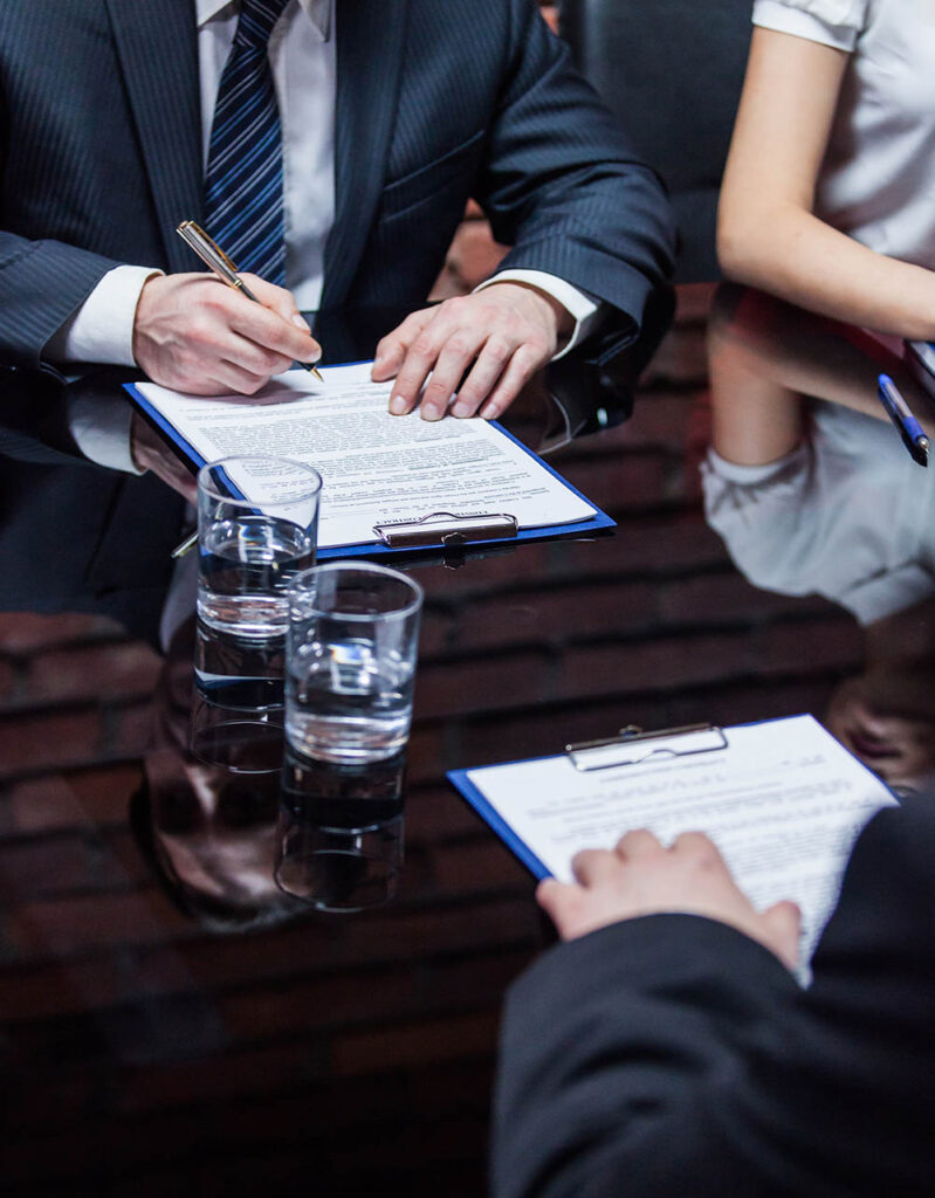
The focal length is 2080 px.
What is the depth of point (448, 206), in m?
2.163
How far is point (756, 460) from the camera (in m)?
1.676
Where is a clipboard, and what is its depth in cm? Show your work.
Location: (414, 525)
Opposite edges: (131, 399), (609, 529)
Apparent size = √((609 - 131)² + (529 - 399)²) = 495 px
Real size ≈ 35.7 cm
Depth = focal length · real size / apparent size = 2080 · 35.7 / 495 = 150.0 cm
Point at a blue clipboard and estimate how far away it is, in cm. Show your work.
Location: (379, 546)
Opposite edges: (131, 399), (612, 525)
Apparent size = √((612 - 131)² + (525 - 399)²) = 497 px
Real size ≈ 37.1 cm
Depth = focal length · real size / apparent size = 2080 · 37.1 / 497 = 155.3 cm
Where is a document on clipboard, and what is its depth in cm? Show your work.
Location: (379, 463)
Opposite edges: (128, 388), (609, 525)
Apparent size = √((609 - 128)² + (525 - 388)²) = 500 px
Real size ≈ 38.3 cm
Depth = focal length · real size / apparent size = 2080 · 38.3 / 500 = 159.3 cm
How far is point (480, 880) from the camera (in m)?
1.191
